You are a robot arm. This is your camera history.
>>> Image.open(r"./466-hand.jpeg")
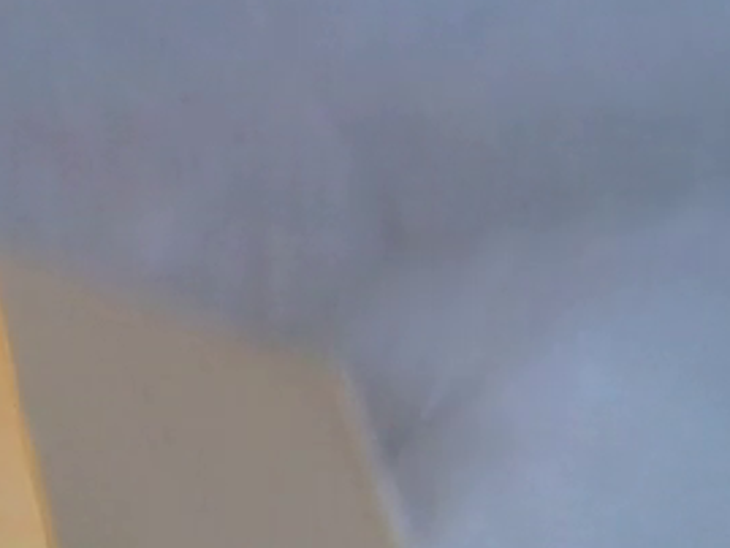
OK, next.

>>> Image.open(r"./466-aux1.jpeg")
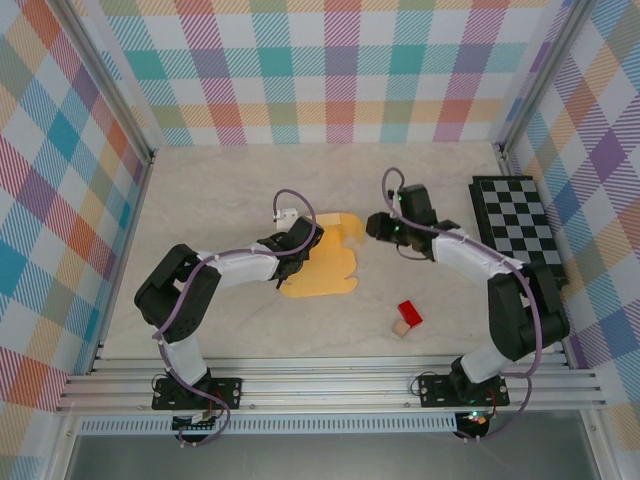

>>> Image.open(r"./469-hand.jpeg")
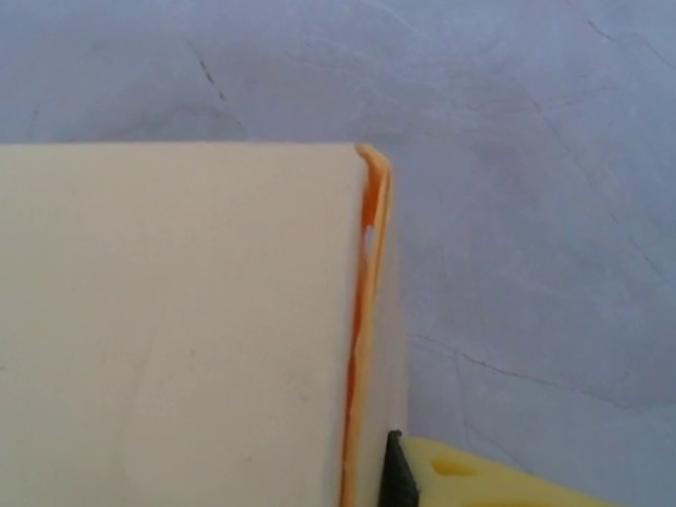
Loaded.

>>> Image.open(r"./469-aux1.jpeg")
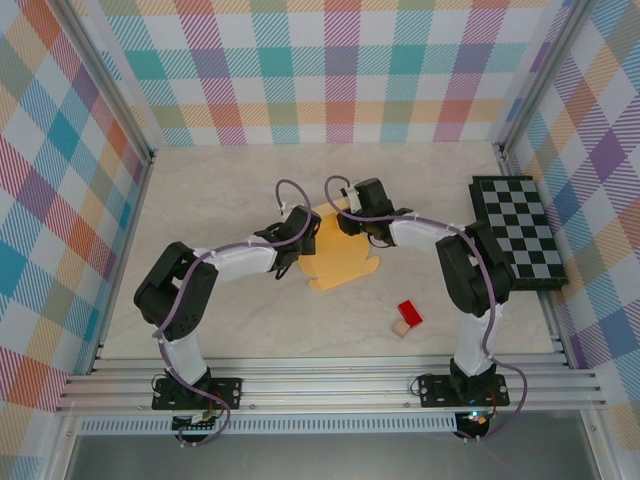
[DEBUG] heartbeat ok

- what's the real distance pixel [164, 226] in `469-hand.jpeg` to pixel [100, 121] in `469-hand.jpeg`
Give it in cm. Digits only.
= 13.9
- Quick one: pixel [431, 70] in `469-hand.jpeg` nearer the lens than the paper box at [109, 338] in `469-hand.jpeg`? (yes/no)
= no
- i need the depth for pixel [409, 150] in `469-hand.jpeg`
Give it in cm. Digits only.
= 17.2
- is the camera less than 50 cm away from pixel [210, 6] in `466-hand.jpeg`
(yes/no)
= yes
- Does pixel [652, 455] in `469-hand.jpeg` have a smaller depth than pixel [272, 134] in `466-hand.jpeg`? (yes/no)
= yes
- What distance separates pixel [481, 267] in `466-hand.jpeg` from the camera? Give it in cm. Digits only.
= 20.1
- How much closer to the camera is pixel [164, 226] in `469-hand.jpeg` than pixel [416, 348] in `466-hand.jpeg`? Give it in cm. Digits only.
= 13.6
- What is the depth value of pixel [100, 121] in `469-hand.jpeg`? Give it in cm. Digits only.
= 18.7
